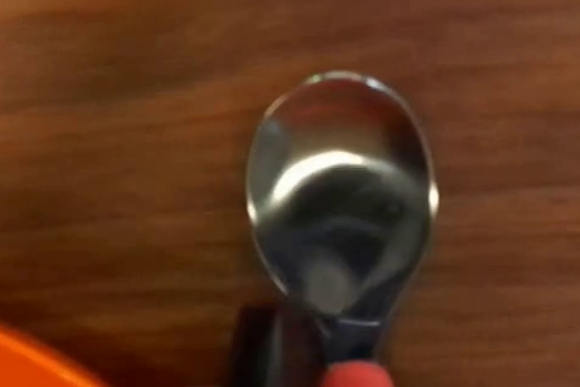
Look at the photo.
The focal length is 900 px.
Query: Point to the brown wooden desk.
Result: (x=576, y=44)
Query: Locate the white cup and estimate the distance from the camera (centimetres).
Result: No white cup in view, so I can't say.
